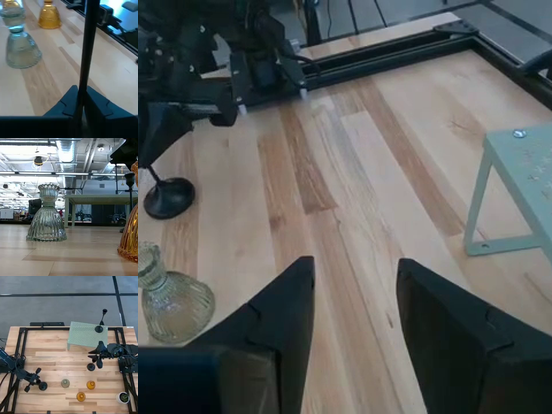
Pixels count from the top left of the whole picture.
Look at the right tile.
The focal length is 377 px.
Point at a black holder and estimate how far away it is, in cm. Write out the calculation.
Position in the image: (168, 189)
Endpoints: (149, 191), (194, 198)
Size in pixels = √((194 - 149)² + (198 - 191)²) = 46 px
Real size ≈ 6.2 cm
Depth = focal length · real size / size in pixels = 377 · 6.2 / 46 = 50.8 cm
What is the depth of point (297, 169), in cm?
50.8
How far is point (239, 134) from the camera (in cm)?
59.0
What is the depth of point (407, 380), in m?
0.30
